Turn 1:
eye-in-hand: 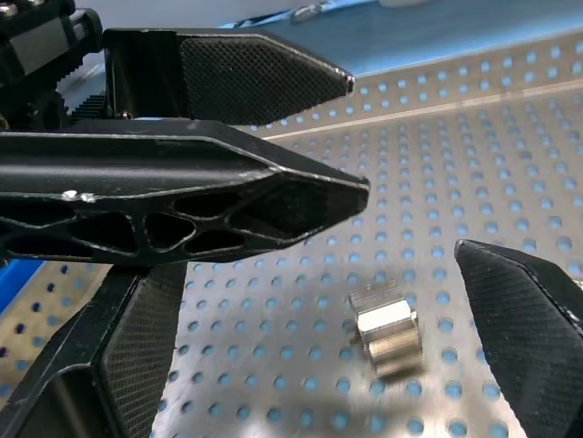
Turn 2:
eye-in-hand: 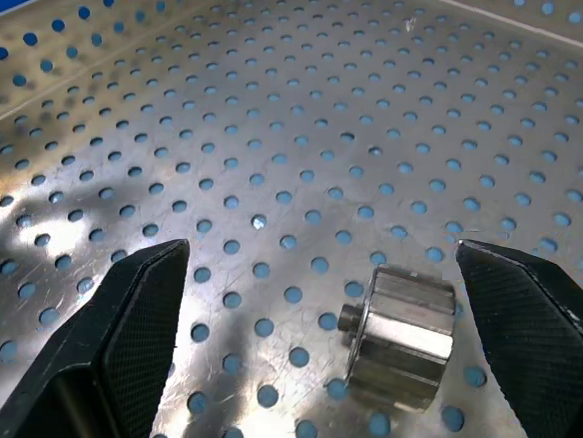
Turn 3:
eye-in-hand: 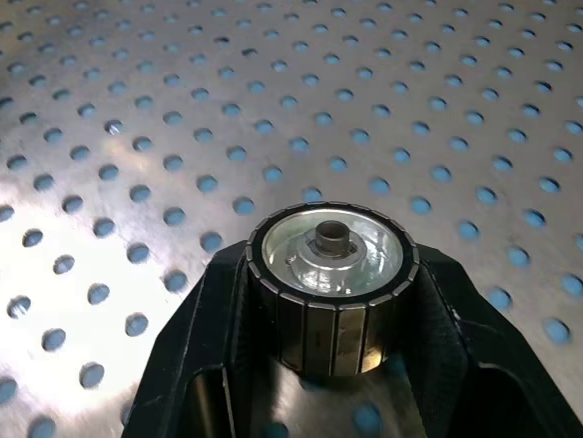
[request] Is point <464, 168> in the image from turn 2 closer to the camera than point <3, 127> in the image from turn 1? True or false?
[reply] false
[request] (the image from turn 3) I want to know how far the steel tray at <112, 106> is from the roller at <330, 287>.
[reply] 12.0 cm
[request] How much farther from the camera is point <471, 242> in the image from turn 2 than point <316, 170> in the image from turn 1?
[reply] 2.8 cm
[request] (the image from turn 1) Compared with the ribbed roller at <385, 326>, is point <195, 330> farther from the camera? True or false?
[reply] true
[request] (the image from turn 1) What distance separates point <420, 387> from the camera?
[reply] 16.9 cm
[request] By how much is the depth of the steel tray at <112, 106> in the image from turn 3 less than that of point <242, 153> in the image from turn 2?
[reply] 2.3 cm
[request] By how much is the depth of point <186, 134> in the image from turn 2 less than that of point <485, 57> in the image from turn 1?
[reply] 11.2 cm
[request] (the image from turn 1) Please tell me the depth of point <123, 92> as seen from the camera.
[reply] 12.1 cm
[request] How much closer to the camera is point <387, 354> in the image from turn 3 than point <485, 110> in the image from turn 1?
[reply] 22.0 cm
